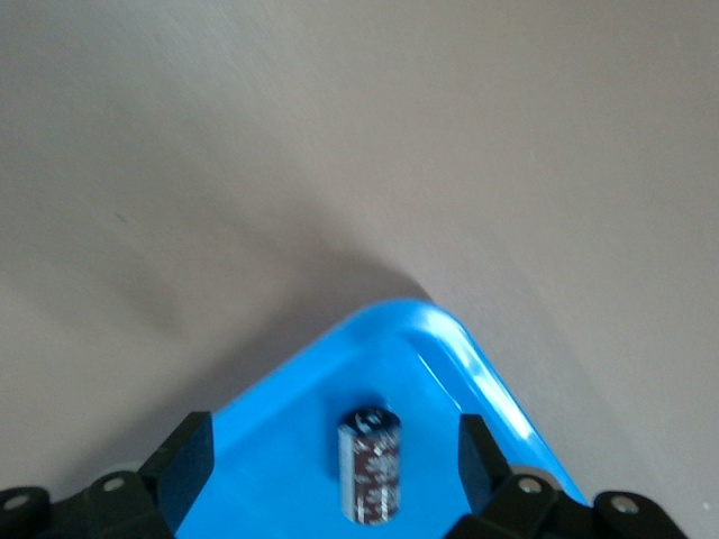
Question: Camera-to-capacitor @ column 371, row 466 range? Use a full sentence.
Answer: The capacitor @ column 371, row 466 is at a depth of 19.3 cm.

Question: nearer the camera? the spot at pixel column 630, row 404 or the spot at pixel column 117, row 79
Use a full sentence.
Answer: Of the spot at pixel column 630, row 404 and the spot at pixel column 117, row 79, the shallower in depth is the spot at pixel column 117, row 79.

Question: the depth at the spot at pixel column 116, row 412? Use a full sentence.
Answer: The camera is separated from the spot at pixel column 116, row 412 by 21.1 cm.

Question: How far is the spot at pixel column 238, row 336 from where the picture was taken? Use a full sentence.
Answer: The distance from the camera to the spot at pixel column 238, row 336 is 21.1 cm.

